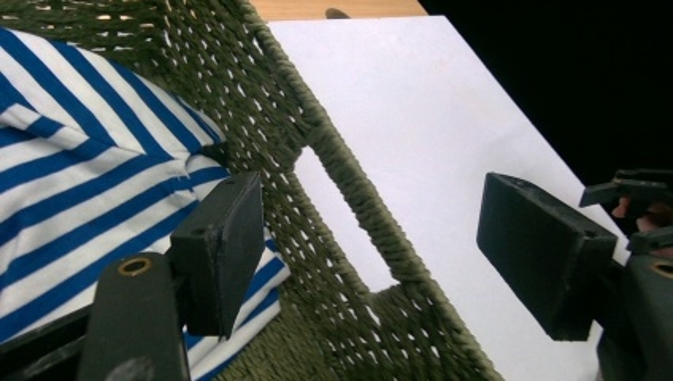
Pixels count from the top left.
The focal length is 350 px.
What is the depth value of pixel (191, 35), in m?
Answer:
I'd estimate 0.213 metres.
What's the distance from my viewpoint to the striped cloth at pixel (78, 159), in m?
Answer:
Around 0.174 metres.
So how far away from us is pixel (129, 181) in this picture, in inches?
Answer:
Close to 7.2 inches.
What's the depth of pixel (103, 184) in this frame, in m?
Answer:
Approximately 0.179 metres.
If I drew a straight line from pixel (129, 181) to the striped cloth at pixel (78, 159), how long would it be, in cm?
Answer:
Roughly 2.5 centimetres in a straight line.
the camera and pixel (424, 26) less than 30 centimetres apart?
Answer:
no
